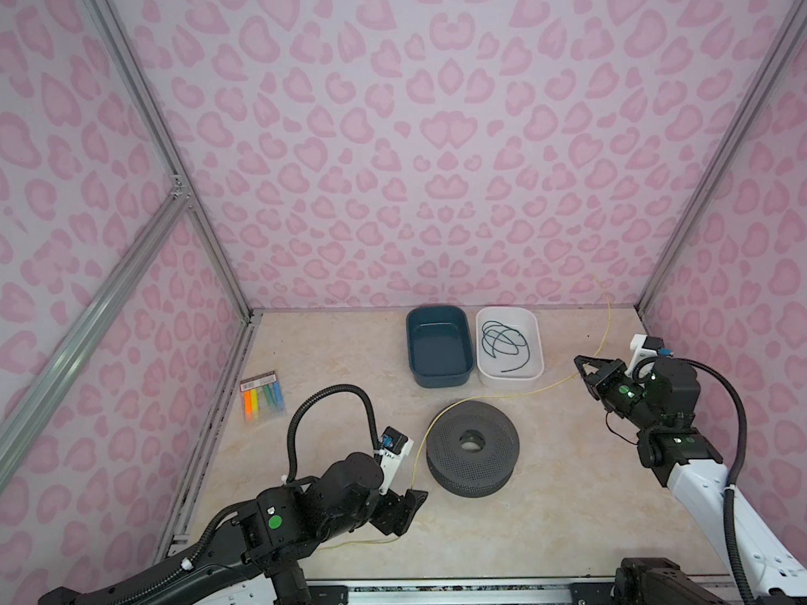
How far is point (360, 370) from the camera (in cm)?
109.5
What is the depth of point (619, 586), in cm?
68.5
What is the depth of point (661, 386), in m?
0.60
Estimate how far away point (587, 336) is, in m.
1.17
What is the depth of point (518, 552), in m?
0.81
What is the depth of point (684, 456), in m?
0.56
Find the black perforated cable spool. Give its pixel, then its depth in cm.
(478, 462), 86.0 cm
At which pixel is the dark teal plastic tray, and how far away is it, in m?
(441, 336), 1.171 m
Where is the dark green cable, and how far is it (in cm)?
(526, 341), 115.2 cm
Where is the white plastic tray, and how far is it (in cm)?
(509, 350), 112.4 cm
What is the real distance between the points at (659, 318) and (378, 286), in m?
0.82
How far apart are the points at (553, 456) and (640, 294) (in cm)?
60.9
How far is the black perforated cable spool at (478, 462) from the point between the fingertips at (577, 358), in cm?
29.1
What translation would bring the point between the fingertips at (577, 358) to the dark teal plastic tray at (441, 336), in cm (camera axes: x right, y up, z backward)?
-24.5, 4.9, -37.1
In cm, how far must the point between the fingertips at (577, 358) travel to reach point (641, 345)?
11.5
